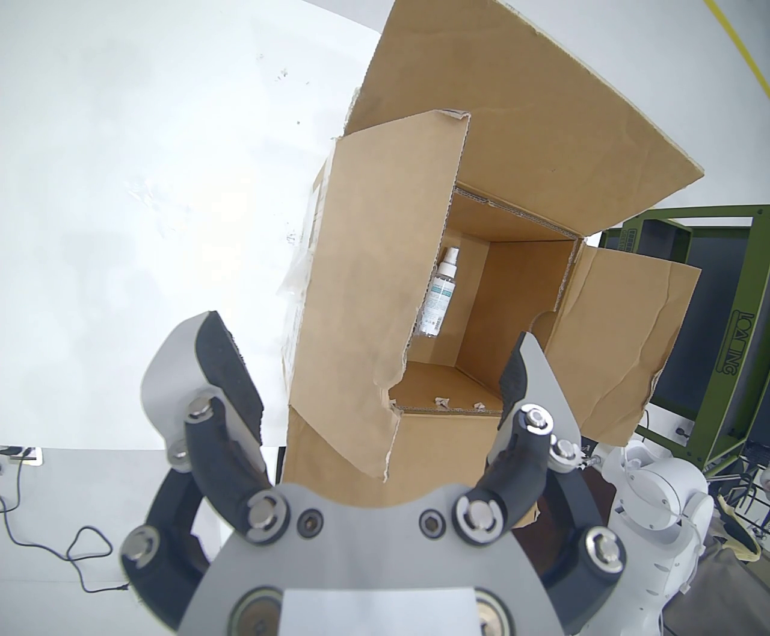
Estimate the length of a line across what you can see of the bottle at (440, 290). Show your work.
Physical size ≈ 14.2 cm
Opposite edges: (427, 336), (454, 246)
Apparent size = √((454 − 427)² + (336 − 246)²) = 94 px
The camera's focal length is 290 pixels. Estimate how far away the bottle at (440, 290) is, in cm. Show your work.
Distance = focal length × physical size ÷ apparent size = 290 × 14.2 ÷ 94 = 43.8 cm
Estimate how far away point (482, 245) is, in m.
0.483
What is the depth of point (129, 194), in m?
0.308
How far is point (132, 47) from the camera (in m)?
0.272
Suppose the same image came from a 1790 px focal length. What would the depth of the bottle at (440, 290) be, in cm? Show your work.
Distance = focal length × physical size ÷ apparent size = 1790 × 14.2 ÷ 94 = 270.4 cm
